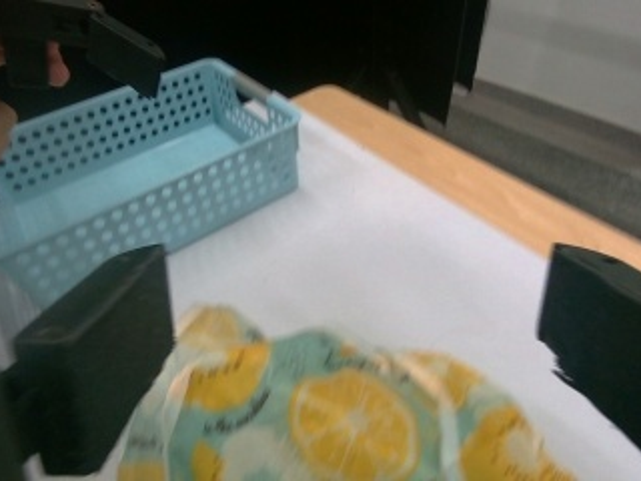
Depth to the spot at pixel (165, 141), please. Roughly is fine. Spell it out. fifty-five centimetres
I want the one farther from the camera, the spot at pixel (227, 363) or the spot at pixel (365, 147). the spot at pixel (365, 147)
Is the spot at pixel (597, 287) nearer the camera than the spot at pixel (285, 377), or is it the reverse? the spot at pixel (597, 287)
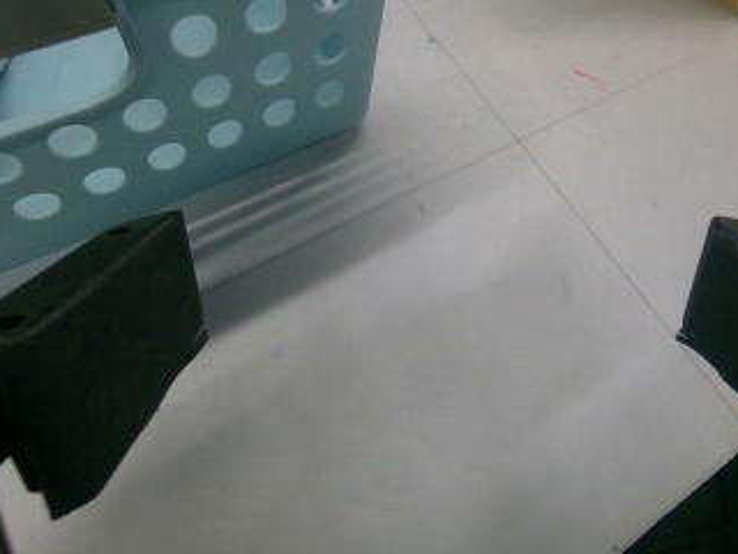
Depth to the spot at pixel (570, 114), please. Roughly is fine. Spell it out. seventeen centimetres
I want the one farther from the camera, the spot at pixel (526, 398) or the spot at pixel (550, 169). the spot at pixel (550, 169)
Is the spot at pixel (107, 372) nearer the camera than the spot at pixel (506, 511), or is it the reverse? the spot at pixel (107, 372)
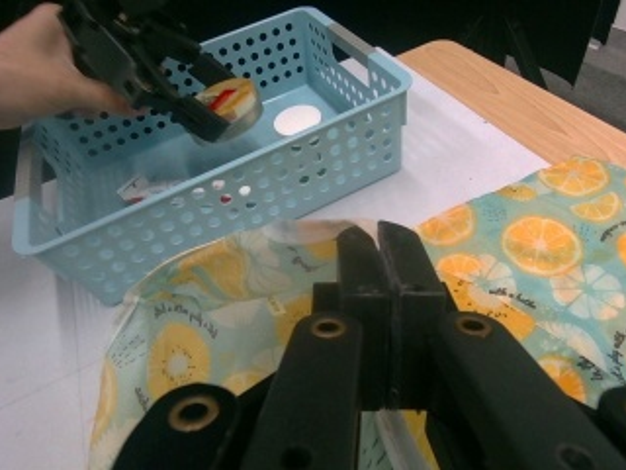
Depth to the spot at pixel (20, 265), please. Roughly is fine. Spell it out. thirty-nine centimetres
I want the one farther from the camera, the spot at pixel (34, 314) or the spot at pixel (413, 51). the spot at pixel (413, 51)
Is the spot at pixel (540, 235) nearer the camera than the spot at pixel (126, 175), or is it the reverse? the spot at pixel (540, 235)
